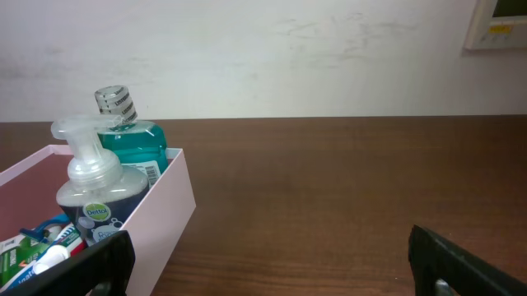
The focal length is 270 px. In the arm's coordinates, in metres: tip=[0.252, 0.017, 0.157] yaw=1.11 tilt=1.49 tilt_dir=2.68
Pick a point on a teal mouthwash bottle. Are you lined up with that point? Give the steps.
Teal mouthwash bottle: at (136, 141)
Spot straight below the gripper: below the image
Gap right in the image: about -0.133 m
Gap up in the image: about 0.177 m
Image right, in the arm's axes = (cos(yaw), sin(yaw)) = (cos(1.11), sin(1.11)) = (0.445, 0.896)
Image up, in the arm's axes = (-sin(yaw), cos(yaw)) = (-0.896, 0.445)
Move = gap right * image right + gap up * image up = -0.133 * (0.445, 0.896) + 0.177 * (-0.896, 0.445) = (-0.218, -0.040) m
Goal = tip + move = (0.252, 0.017) + (-0.218, -0.040) = (0.034, -0.023) m
Length of the move = sqrt((-0.218)^2 + (-0.040)^2) = 0.222 m
Lined up (within 0.02 m)? 0.222 >= 0.02, so no
